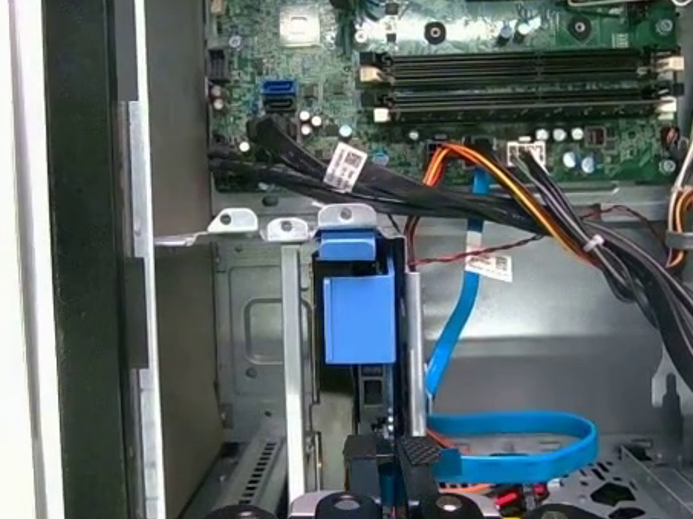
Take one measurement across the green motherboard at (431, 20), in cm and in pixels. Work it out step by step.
True size ≈ 24.3 cm
Edges: (210, 20), (676, 20)
Apparent size = 676 - 210 = 466 px
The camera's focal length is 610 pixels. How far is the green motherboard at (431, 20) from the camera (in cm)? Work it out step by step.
Distance = focal length · true size / apparent size = 610 · 24.3 / 466 = 31.8 cm
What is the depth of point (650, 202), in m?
0.321
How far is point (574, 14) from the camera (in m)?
0.315
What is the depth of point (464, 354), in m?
0.339
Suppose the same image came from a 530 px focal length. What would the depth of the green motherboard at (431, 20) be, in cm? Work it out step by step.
Distance = focal length · true size / apparent size = 530 · 24.3 / 466 = 27.6 cm
